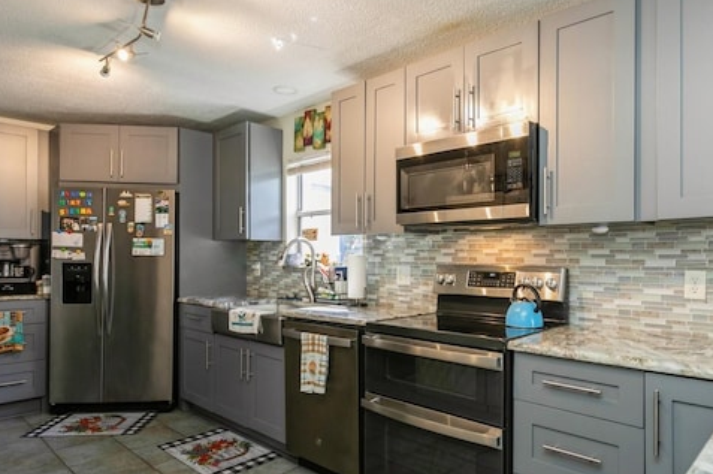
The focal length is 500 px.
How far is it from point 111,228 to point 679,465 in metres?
3.90

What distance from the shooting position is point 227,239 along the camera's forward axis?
427 cm

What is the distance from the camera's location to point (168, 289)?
3996 millimetres

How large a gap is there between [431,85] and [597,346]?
59.2 inches

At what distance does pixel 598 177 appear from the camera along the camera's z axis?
75.6 inches

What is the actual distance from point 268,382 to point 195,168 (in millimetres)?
2016

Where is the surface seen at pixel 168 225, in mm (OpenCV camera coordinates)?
(-1473, -88, 4027)

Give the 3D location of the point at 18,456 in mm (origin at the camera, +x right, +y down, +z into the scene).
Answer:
(-2023, 1326, 3079)

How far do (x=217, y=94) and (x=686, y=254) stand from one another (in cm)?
307

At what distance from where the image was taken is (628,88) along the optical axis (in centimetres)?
185

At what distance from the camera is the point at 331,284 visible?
11.6 ft

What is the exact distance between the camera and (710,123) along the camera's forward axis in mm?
1647

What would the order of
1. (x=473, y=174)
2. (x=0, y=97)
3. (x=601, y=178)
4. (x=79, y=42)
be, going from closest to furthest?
(x=601, y=178) < (x=473, y=174) < (x=79, y=42) < (x=0, y=97)

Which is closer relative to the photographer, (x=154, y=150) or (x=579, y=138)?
(x=579, y=138)

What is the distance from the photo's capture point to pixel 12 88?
3585mm

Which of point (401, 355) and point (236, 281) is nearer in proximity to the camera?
point (401, 355)

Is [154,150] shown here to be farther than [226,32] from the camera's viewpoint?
Yes

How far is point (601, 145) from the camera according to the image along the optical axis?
1914 millimetres

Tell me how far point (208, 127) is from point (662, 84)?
371 cm

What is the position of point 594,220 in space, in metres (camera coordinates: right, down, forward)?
(0.95, -0.07, 1.93)

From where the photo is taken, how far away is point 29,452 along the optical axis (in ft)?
10.3

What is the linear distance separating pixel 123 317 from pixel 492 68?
3264mm

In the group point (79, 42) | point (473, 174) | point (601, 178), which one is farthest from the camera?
point (79, 42)
